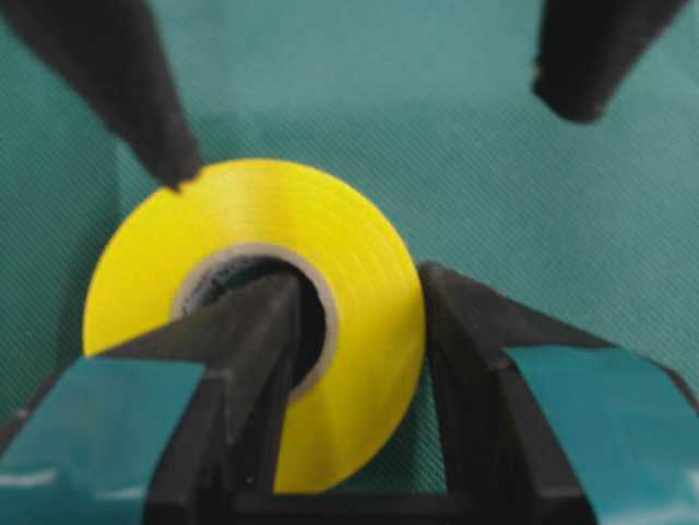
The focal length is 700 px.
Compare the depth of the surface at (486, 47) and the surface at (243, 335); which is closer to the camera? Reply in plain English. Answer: The surface at (243, 335) is closest.
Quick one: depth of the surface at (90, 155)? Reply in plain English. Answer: About 164 millimeters from the camera.
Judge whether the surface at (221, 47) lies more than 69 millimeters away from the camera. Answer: yes
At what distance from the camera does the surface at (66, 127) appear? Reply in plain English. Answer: The surface at (66, 127) sits about 165 millimeters away.
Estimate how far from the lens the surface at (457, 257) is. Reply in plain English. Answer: 159 millimeters.
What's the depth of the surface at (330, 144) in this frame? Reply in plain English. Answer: About 162 millimeters from the camera.
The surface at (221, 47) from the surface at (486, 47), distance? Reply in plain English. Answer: 63 millimeters or so.
